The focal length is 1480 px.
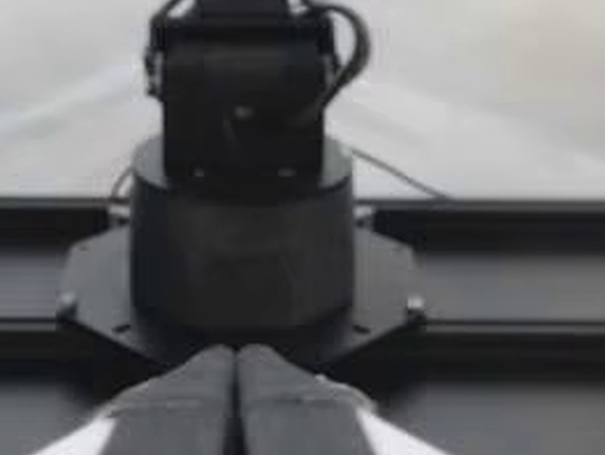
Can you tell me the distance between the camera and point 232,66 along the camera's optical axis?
0.68 m

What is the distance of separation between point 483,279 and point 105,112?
29.8 cm

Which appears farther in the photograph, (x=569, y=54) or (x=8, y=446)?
(x=569, y=54)

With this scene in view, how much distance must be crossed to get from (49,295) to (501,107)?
347 mm

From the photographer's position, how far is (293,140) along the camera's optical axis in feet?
2.33

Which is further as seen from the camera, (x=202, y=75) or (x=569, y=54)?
(x=569, y=54)

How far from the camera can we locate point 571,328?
0.80m

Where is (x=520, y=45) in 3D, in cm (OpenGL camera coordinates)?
(14.5, 12.1, -100.0)

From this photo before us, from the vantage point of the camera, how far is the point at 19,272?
0.88 m

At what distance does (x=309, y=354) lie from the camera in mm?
734

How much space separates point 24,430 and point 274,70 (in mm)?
216

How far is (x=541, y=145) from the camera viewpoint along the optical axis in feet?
3.36

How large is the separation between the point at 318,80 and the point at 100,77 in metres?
0.36

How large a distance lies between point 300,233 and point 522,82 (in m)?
0.34

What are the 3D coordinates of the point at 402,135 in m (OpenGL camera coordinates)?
(0.068, 0.062, -1.019)

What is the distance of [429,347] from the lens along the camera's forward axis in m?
0.78

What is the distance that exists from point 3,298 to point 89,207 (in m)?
0.11

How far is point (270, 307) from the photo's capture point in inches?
28.94

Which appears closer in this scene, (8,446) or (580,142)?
(8,446)

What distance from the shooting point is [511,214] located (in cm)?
93.9

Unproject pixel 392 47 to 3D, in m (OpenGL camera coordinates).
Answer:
(0.060, 0.120, -1.001)
